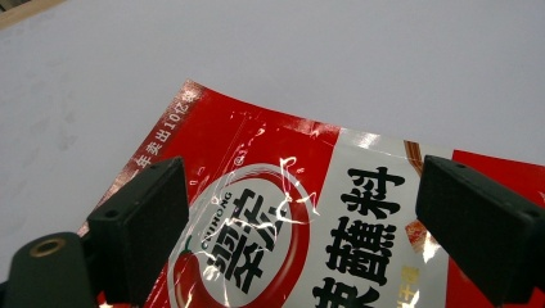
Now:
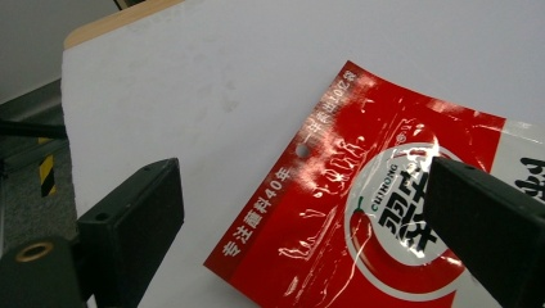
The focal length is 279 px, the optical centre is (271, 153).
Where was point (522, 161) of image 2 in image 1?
[349, 172]
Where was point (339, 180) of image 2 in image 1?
hidden
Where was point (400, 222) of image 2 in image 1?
[230, 258]
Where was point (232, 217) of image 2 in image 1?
hidden
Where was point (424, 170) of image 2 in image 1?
[259, 194]
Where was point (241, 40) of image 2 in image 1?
[89, 61]
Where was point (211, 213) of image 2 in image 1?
hidden
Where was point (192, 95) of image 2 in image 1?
[22, 134]
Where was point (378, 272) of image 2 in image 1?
out of view
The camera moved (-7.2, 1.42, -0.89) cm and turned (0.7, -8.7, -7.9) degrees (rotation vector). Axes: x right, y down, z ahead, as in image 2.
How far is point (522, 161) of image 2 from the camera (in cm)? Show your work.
In image 1: (349, 172)
Lens distortion: small
With the camera's turn undone = (349, 172) rotated by (-0.7, 8.7, 7.9) degrees = (393, 191)
Shift in x = 393 − 522 = -129 px
Pixels from centre = 393 − 271 = 122 px
Depth = (focal length × move right − pixels from centre × move ahead) ÷ shift = (279 × (-7.2) − 122 × (-0.89)) ÷ (-129) = (-2008.8 − (-108.58)) ÷ (-129) = -1900.22 ÷ (-129) = 14.7 cm
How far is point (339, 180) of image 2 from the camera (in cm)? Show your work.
In image 1: hidden, so can't triangulate
Depth by eye ≈ 15.5 cm
